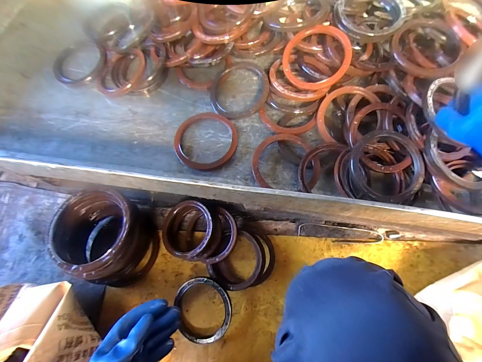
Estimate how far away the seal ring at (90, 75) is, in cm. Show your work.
Endpoints: (53, 63), (106, 63)
Real span ≈ 15.1 cm
Apparent span = 106 − 53 = 53 px
Focal length ≈ 210 px
Depth = focal length × real span / apparent span = 210 × 15.1 / 53 = 59.8 cm
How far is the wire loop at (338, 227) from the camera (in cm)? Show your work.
Endpoints: (297, 228), (384, 239)
Real span ≈ 23.6 cm
Apparent span = √((384 − 297)² + (239 − 228)²) = 88 px
Depth = focal length × real span / apparent span = 210 × 23.6 / 88 = 56.3 cm
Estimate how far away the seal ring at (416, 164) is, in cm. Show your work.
Endpoints: (349, 166), (424, 166)
Real span ≈ 16.2 cm
Apparent span = 424 − 349 = 75 px
Depth = focal length × real span / apparent span = 210 × 16.2 / 75 = 45.4 cm
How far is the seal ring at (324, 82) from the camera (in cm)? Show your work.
Endpoints: (282, 57), (352, 57)
Real span ≈ 16.8 cm
Apparent span = 352 − 282 = 70 px
Depth = focal length × real span / apparent span = 210 × 16.8 / 70 = 50.4 cm
